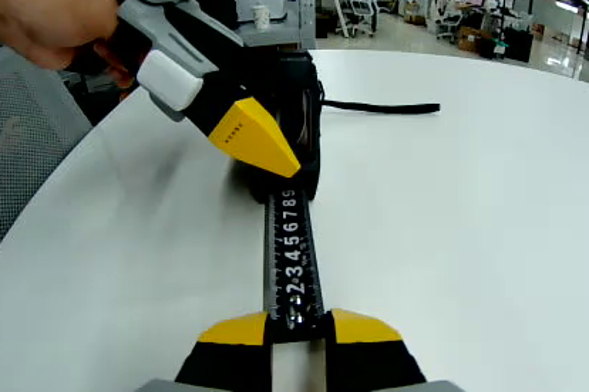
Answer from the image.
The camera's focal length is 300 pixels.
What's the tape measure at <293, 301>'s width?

1.0 in

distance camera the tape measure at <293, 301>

4.8 in

